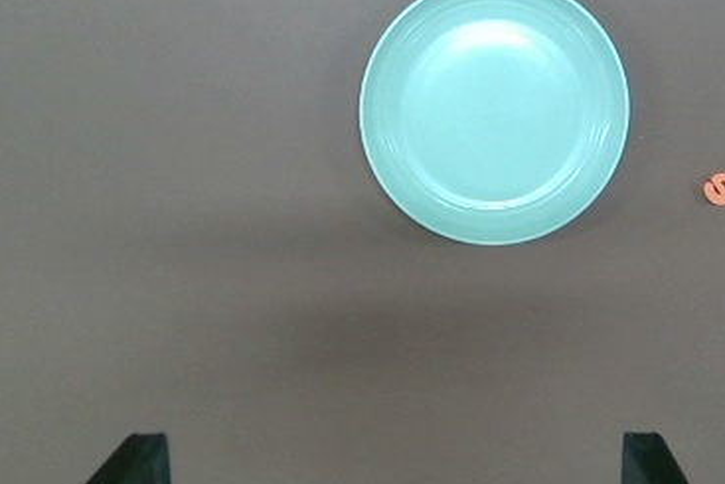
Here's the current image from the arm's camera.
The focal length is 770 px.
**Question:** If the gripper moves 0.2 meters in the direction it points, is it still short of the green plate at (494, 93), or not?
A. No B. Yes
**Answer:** B. Yes

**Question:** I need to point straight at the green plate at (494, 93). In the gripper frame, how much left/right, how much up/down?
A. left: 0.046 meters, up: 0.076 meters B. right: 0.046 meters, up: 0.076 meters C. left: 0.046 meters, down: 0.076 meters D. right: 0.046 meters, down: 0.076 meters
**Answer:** B. right: 0.046 meters, up: 0.076 meters

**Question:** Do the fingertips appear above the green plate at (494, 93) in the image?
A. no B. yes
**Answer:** A. no

